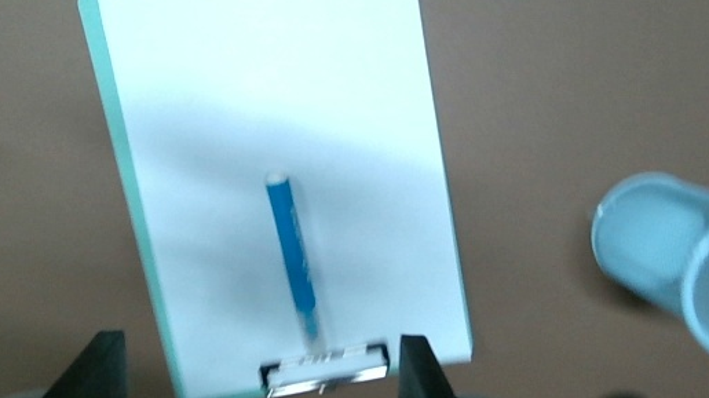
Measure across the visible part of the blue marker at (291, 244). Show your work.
True span: about 13.1 cm
Endpoints: (275, 174), (316, 347)
Span in pixels = sqrt((316 - 275)^2 + (347 - 174)^2) = 178 px
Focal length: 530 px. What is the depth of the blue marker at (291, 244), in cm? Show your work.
Distance = focal length * true span / span in pixels = 530 * 13.1 / 178 = 39.0 cm
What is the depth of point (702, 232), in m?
0.290
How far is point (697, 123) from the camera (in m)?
0.373
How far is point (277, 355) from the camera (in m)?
0.389
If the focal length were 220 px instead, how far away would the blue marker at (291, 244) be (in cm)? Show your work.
Distance = focal length * true span / span in pixels = 220 * 13.1 / 178 = 16.2 cm
